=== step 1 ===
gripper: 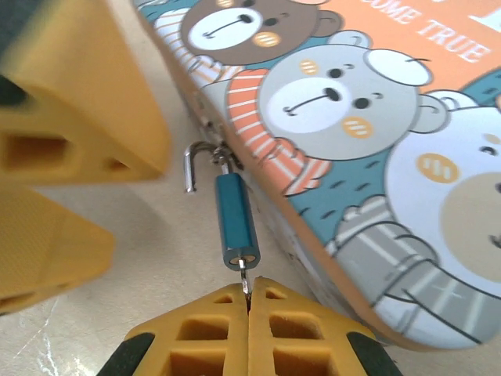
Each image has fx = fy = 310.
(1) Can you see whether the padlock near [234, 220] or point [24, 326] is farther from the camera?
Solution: Point [24, 326] is farther.
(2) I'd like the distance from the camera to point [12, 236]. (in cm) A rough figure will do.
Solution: It's about 9 centimeters away.
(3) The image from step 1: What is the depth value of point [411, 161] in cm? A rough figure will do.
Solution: Maybe 7 centimeters.
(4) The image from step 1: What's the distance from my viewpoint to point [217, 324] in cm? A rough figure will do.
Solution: Somewhere near 7 centimeters.
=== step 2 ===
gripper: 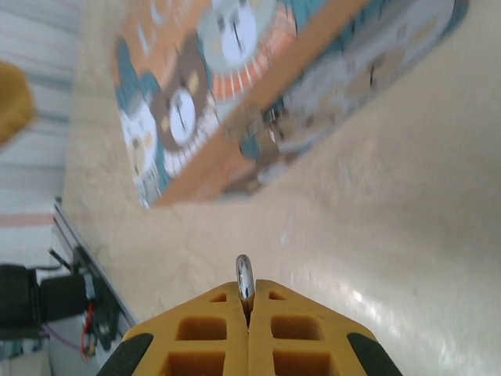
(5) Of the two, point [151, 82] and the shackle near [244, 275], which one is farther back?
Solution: I think point [151, 82].
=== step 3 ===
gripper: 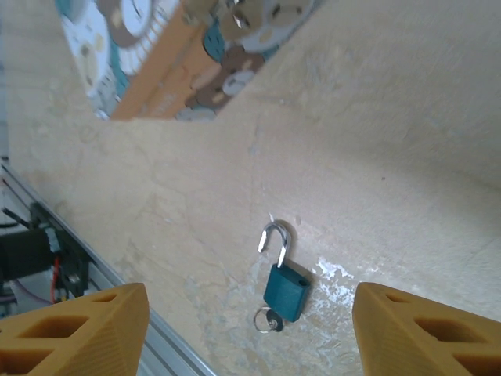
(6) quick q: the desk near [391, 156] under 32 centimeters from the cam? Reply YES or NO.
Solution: YES.
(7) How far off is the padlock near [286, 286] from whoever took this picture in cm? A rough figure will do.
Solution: Looks like 17 centimeters.
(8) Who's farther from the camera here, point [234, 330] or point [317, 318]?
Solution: Point [234, 330] is the farther one.
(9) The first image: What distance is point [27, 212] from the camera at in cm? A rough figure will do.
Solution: The depth is 10 centimeters.
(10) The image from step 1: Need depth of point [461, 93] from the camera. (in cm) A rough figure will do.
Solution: Maybe 8 centimeters.
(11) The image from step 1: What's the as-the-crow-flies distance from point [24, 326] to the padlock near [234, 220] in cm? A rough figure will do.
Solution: Somewhere around 12 centimeters.
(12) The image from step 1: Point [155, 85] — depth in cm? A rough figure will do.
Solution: About 21 centimeters from the camera.
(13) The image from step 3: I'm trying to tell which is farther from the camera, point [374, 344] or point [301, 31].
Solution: The more distant is point [301, 31].
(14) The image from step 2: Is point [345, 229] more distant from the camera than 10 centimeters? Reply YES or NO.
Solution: YES.
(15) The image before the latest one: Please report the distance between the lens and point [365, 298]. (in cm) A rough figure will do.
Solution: Maybe 15 centimeters.
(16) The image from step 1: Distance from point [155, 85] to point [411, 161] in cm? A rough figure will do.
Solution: About 18 centimeters apart.
